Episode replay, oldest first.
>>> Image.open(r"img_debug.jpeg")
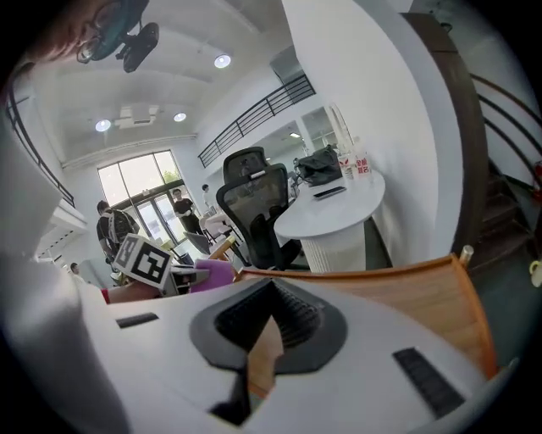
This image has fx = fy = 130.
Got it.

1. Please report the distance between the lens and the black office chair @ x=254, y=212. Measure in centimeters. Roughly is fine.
81
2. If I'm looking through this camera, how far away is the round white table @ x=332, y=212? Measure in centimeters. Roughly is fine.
42
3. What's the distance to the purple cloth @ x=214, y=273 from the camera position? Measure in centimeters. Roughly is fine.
29
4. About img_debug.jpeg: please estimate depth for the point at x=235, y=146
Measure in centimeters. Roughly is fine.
462
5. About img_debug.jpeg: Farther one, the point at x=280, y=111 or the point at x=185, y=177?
point at x=185, y=177
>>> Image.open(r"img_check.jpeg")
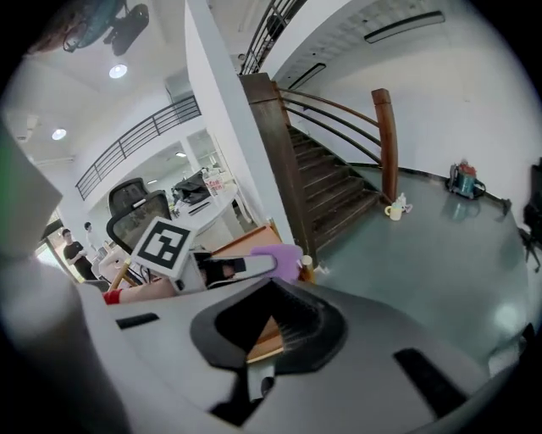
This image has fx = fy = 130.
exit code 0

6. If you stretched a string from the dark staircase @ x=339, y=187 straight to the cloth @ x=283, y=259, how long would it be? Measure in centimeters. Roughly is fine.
156
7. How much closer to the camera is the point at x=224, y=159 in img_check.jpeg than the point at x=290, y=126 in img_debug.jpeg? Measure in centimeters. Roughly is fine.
193
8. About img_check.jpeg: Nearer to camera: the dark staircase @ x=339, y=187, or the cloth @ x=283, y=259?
cloth
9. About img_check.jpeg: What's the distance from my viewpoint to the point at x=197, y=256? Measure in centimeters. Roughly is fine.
13
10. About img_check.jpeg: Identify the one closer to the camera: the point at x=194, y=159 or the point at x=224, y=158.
point at x=224, y=158
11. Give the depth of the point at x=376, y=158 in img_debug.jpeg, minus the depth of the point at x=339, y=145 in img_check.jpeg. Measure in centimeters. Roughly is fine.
-210
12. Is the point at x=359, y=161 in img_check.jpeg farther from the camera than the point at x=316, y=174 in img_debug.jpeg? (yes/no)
Yes
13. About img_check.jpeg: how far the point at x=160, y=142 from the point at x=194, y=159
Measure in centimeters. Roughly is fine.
126
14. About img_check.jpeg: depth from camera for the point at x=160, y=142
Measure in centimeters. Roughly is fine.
290
